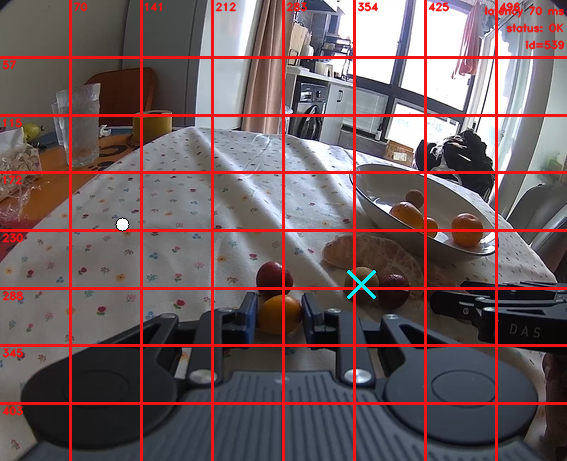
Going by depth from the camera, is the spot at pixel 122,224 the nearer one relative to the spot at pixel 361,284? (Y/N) N
